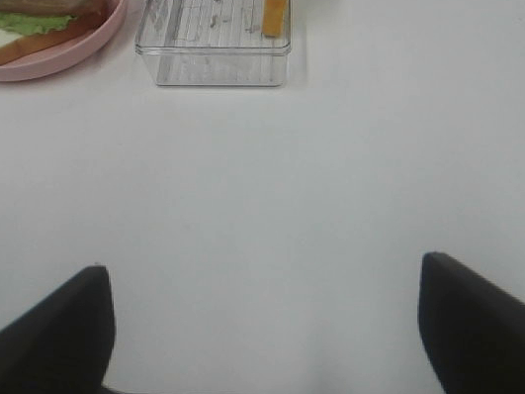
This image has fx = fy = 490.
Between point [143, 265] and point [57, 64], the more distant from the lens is point [57, 64].
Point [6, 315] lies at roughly 33.8 cm from the camera.
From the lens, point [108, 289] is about 11.9 cm away.
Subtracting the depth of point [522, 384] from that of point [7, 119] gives 34.6 cm.
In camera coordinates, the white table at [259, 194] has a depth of 38.2 cm.
